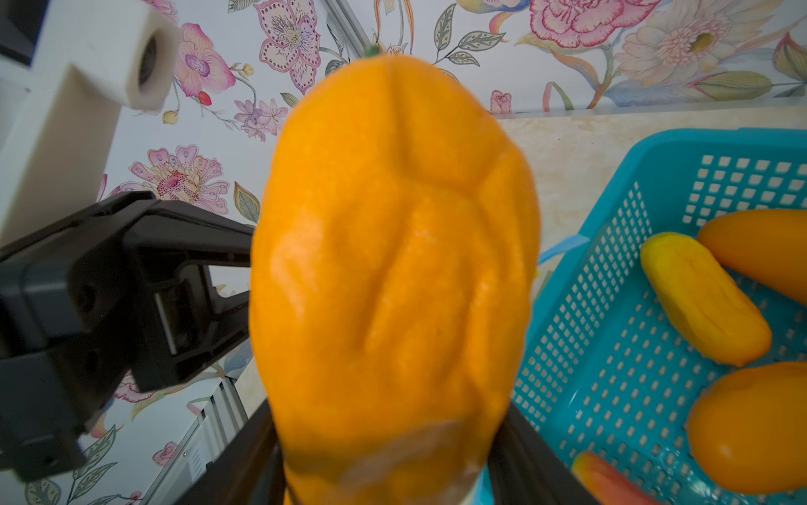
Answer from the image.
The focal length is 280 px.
How distant is the mango from the gripper fingertips? Report lengths in inches. Just the number.
2.3
